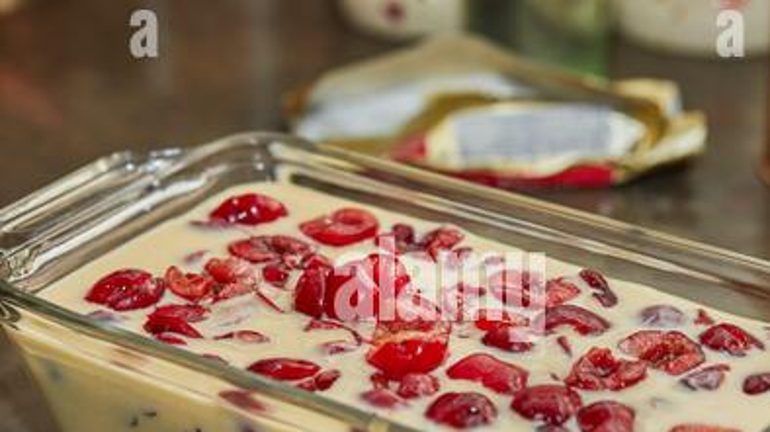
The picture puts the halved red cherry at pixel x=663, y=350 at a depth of 884 millimetres.
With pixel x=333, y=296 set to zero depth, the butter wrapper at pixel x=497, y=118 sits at 259 millimetres.
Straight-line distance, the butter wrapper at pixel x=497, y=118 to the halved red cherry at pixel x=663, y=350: 294 millimetres.
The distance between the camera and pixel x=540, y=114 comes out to 1163 millimetres.
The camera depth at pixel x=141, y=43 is 1282 millimetres.
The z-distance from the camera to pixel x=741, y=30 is 1226 millimetres.
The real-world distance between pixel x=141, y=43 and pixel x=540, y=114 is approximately 208 millimetres.
